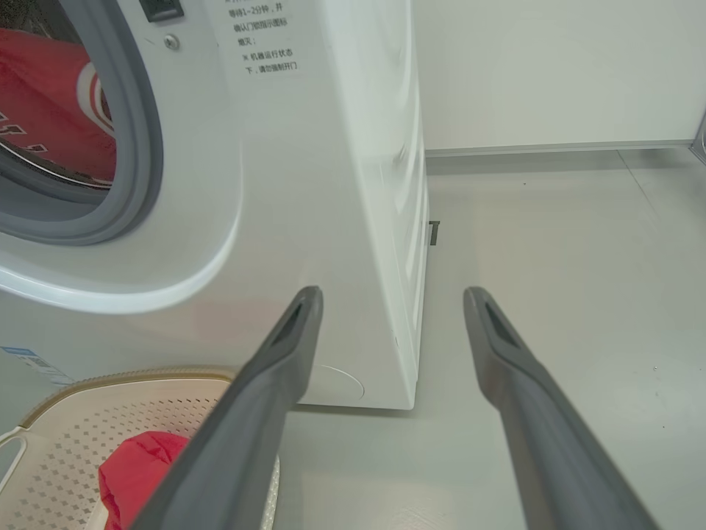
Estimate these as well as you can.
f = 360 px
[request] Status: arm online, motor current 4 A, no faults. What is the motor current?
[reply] The motor current is 4 A.
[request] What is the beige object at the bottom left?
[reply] Basket
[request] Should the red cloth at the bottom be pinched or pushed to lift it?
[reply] Pinched
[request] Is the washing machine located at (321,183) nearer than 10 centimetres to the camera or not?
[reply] no
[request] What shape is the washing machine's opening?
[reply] Round
